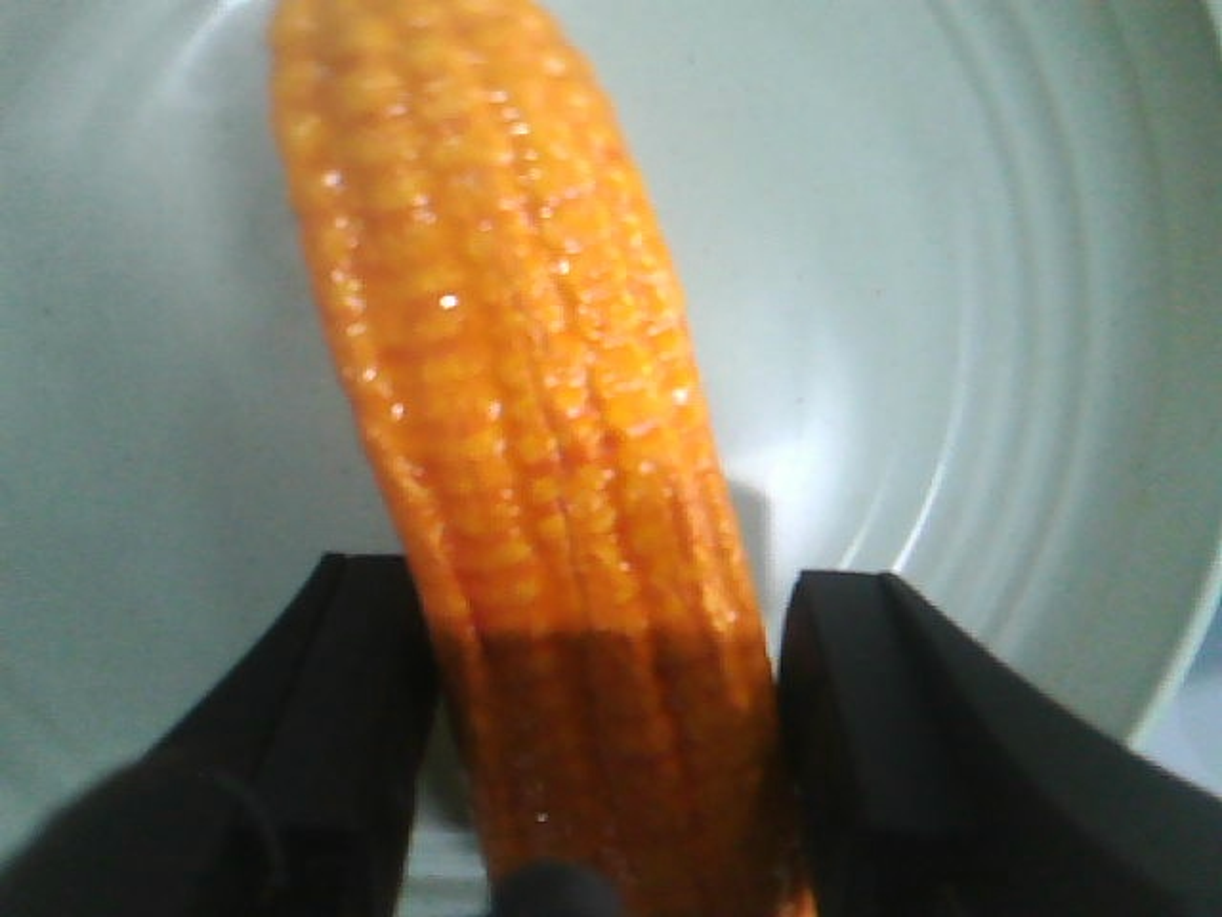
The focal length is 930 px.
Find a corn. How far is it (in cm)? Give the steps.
Location: (499, 287)
Edges: (387, 498), (706, 414)
Size in pixels = √((706 − 387)² + (498 − 414)²) = 330 px
Real size ≈ 3.5 cm
Distance = focal length × real size / size in pixels = 930 × 3.5 / 330 = 9.9 cm
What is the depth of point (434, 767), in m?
0.133
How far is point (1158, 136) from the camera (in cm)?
12.2
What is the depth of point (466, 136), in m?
0.092
